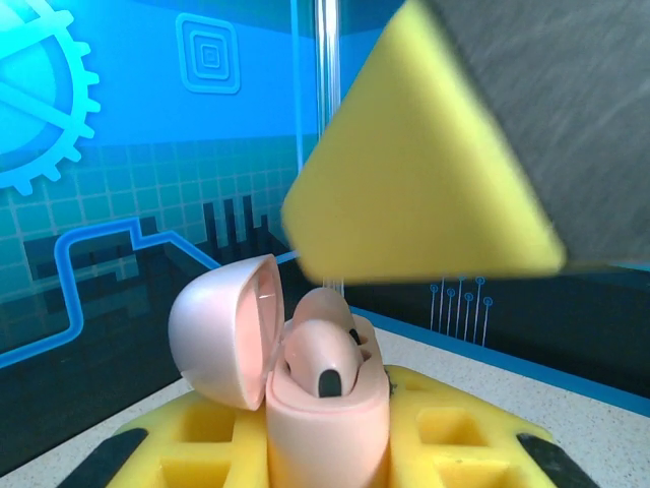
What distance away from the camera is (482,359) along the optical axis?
73.4 cm

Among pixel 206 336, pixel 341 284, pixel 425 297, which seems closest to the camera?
pixel 206 336

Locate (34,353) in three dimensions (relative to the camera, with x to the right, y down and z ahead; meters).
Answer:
(-0.384, 0.145, 0.516)

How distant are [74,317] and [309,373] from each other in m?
0.60

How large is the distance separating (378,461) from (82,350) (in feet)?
2.05

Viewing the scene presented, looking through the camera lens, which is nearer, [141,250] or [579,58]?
[579,58]

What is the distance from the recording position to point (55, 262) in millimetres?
520

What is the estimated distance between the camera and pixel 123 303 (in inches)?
23.58

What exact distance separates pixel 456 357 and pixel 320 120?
55.5 centimetres

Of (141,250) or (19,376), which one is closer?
(19,376)

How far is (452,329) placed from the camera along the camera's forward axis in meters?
0.81

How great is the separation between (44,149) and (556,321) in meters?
0.82

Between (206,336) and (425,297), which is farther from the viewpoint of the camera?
(425,297)

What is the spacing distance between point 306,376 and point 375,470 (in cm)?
1.8

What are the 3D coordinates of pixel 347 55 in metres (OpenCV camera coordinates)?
(0.048, -0.389, 0.816)

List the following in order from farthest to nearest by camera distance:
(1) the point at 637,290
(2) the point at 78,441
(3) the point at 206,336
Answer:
(1) the point at 637,290, (2) the point at 78,441, (3) the point at 206,336

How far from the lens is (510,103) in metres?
0.04

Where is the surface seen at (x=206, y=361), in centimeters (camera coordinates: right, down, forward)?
(-1.9, 1.9, 6.3)

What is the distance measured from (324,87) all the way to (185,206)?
39.8 cm

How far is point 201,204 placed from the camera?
67.9 centimetres

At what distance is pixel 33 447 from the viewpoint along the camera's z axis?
528 millimetres

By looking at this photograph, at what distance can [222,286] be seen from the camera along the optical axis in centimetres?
6.7

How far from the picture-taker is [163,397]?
0.65 meters
